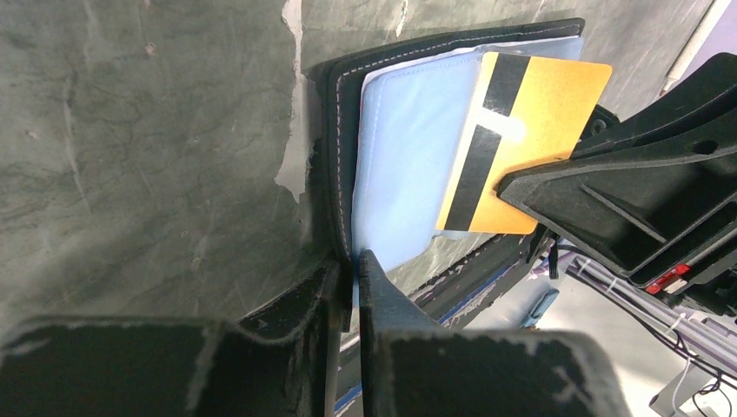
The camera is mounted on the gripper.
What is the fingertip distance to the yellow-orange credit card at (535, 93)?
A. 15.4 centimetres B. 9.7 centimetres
B
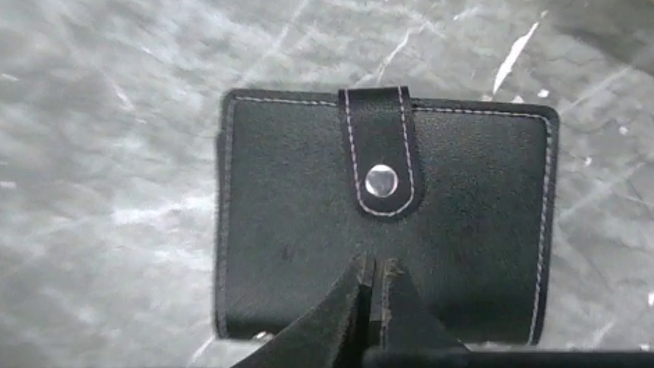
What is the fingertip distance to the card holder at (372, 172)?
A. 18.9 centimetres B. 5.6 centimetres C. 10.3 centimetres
B
